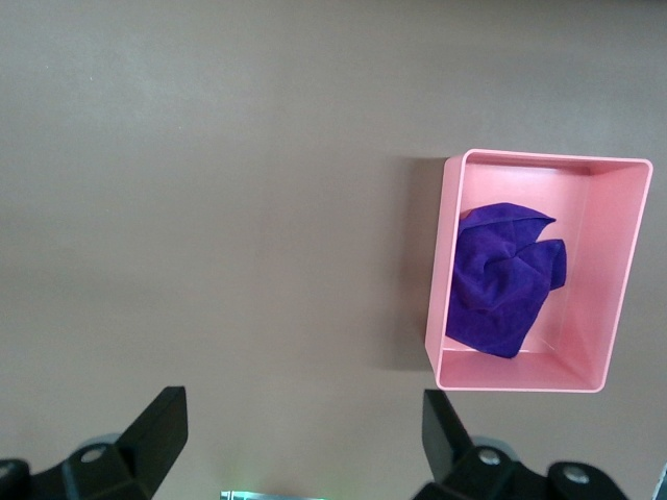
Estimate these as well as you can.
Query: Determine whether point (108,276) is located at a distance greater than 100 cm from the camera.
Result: nope
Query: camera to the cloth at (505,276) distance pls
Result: roughly 59.0 cm
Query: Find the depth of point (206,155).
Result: roughly 56.6 cm
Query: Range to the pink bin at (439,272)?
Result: roughly 57.5 cm
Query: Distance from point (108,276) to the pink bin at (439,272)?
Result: roughly 48.7 cm
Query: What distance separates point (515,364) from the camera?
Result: roughly 61.8 cm
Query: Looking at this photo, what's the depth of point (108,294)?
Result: roughly 60.4 cm
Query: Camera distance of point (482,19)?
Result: roughly 54.2 cm
